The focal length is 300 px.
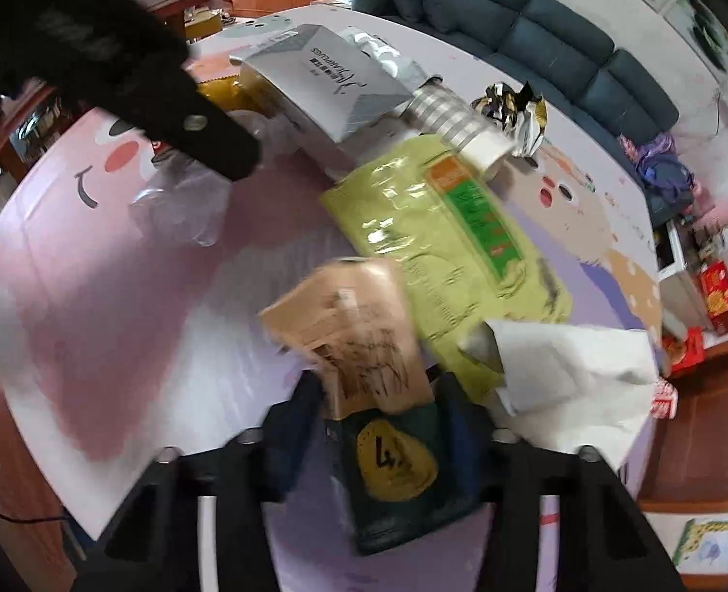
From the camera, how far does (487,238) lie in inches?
5.33

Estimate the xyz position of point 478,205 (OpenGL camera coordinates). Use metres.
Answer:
(0.058, 0.047, -0.138)

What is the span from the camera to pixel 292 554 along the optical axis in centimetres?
10.0

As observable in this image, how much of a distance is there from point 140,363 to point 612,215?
45.4 cm

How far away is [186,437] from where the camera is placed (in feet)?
0.374

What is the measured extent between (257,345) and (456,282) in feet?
0.324

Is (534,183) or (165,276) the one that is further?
(534,183)

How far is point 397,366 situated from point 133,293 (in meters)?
0.152

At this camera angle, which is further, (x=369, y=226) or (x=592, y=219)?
(x=592, y=219)

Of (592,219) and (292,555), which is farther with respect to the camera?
(592,219)

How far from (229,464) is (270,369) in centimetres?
7.4

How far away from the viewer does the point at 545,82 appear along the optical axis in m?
1.281

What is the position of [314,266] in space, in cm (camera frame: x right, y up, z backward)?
(-2.7, 1.6, -15.7)

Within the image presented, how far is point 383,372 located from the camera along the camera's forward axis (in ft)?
0.323

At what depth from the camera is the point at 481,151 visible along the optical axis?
0.498ft

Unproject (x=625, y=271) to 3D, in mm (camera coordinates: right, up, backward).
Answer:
(269, 29, -217)

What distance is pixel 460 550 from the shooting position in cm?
11.0

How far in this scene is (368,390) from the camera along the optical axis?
100 mm

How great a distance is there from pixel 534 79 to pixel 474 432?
208.3 centimetres

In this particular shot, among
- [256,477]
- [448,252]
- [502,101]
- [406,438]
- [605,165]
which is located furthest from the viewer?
[605,165]

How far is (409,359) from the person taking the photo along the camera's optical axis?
98mm

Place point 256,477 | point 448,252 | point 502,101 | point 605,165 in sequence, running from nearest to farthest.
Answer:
1. point 256,477
2. point 448,252
3. point 502,101
4. point 605,165

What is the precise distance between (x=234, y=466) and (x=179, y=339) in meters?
0.096
